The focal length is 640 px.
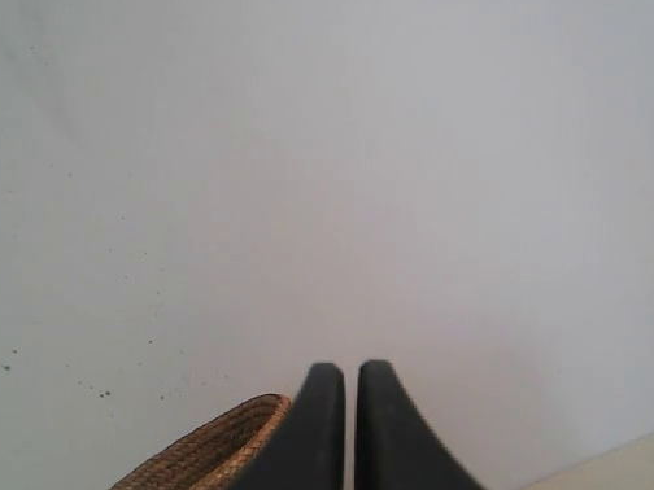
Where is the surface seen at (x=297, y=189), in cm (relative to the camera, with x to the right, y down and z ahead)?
(-2.1, -4.0, 46.5)

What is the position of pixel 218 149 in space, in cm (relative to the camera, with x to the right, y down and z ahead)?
(-7.6, -6.7, 45.0)

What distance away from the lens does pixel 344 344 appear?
49.6cm

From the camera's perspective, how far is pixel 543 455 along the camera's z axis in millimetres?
638

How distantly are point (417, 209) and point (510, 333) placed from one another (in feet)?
0.46

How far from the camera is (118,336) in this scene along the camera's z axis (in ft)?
1.50

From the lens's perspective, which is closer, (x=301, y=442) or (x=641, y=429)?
(x=301, y=442)

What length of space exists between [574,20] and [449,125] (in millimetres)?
117

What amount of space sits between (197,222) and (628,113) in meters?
0.34

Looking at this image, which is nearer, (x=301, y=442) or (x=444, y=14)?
(x=301, y=442)

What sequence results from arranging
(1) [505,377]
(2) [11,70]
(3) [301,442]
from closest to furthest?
(3) [301,442] → (2) [11,70] → (1) [505,377]

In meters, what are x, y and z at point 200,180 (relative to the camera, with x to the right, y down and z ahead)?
(-0.088, -0.045, 0.451)

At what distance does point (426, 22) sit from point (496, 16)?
5.2cm

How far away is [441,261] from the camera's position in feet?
1.63

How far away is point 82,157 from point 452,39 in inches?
10.54

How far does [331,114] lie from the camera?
0.46 metres

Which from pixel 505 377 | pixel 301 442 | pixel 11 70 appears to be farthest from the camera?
pixel 505 377

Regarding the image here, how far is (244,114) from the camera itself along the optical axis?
1.471 ft

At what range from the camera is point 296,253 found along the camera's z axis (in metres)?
0.47

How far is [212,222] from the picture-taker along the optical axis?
45.8 cm

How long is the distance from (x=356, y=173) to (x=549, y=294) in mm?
195

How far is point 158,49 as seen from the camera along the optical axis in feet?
1.41

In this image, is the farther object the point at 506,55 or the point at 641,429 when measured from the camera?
the point at 641,429
